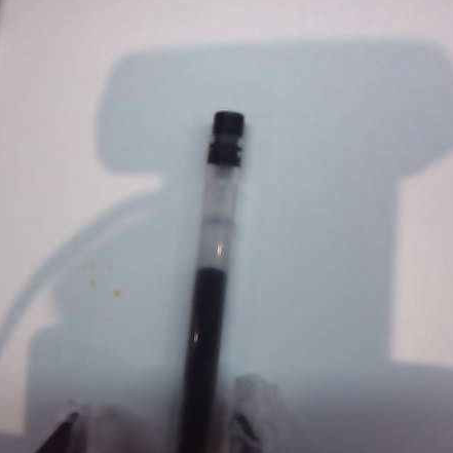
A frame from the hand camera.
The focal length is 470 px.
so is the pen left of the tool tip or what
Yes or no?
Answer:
No.
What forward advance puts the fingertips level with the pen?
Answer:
2.3 centimetres.
